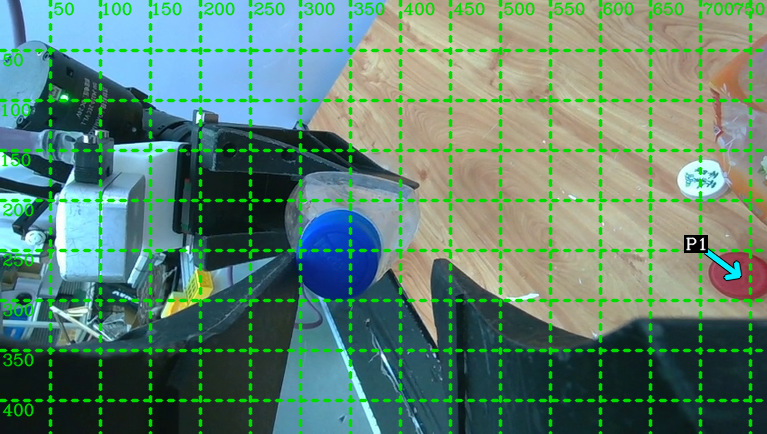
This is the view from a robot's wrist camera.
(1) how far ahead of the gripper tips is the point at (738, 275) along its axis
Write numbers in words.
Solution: Fifty-four millimetres.
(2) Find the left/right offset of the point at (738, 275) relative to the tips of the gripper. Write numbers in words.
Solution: Two hundred forty-nine millimetres to the right.
